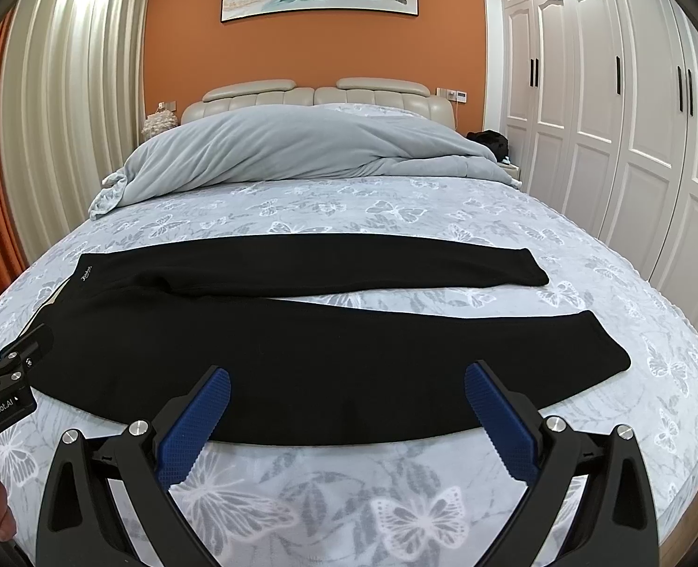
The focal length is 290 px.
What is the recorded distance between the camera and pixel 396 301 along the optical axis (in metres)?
0.38

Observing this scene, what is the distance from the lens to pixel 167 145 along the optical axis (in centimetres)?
78.4

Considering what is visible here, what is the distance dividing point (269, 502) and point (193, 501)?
6.3 centimetres

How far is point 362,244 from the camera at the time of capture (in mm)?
485

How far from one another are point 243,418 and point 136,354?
163 millimetres

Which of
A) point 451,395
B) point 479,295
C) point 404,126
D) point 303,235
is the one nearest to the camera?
point 451,395

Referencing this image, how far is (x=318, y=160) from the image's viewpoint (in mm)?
900

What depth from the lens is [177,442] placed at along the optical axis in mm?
67

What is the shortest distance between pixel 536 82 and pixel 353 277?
2.05 metres

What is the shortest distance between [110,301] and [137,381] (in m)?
0.18

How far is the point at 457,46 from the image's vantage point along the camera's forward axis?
151.2cm

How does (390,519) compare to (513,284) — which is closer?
(390,519)

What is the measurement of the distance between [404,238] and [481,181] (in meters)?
0.76

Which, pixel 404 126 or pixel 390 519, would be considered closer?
pixel 390 519

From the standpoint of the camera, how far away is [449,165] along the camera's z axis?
1044 mm

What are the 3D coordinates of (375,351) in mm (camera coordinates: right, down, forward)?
(28, 70, 292)

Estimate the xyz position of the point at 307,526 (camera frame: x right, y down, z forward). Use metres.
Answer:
(-0.029, 0.172, 0.149)

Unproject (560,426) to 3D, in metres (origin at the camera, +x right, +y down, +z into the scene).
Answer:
(0.064, 0.043, 0.062)

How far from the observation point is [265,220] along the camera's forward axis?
61.4 cm

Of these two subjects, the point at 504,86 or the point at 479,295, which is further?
the point at 504,86

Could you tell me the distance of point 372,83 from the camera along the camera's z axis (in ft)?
5.10

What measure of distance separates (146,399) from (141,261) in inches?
12.64

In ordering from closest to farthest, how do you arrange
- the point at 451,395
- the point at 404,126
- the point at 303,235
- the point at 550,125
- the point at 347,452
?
the point at 347,452 → the point at 451,395 → the point at 303,235 → the point at 404,126 → the point at 550,125
